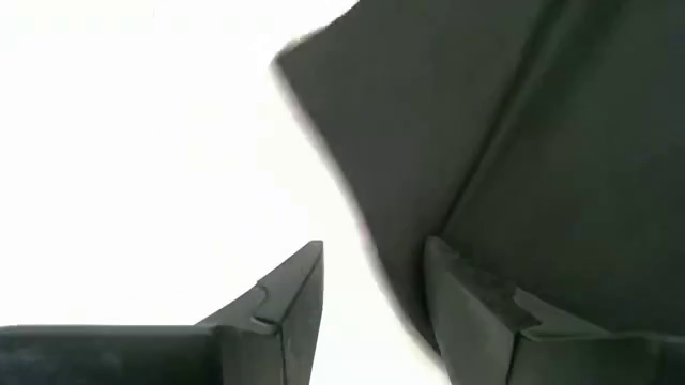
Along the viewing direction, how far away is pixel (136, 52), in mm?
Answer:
Roughly 176 mm.
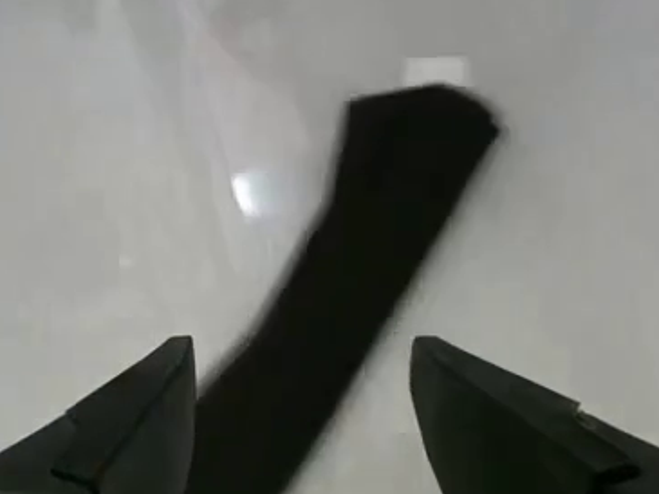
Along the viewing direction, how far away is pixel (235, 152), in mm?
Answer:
Roughly 368 mm.
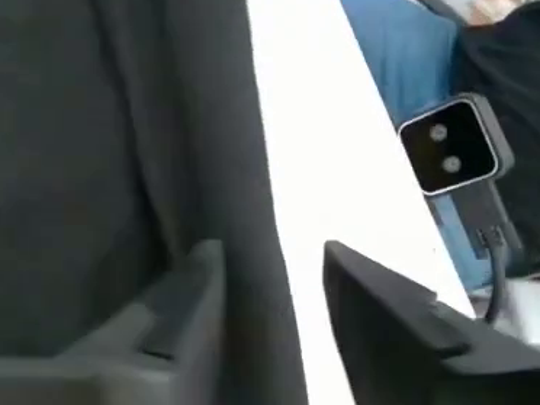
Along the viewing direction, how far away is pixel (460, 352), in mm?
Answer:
Roughly 63 mm.
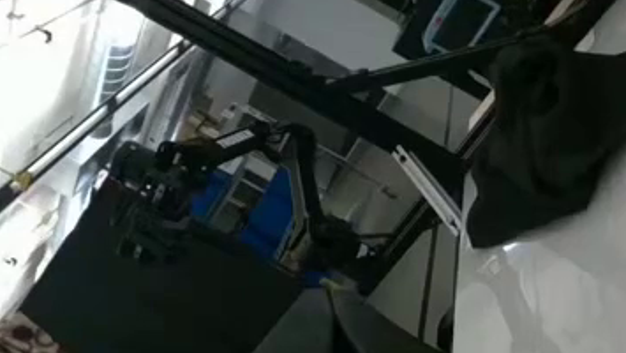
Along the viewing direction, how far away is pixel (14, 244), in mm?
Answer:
Roughly 3982 mm.
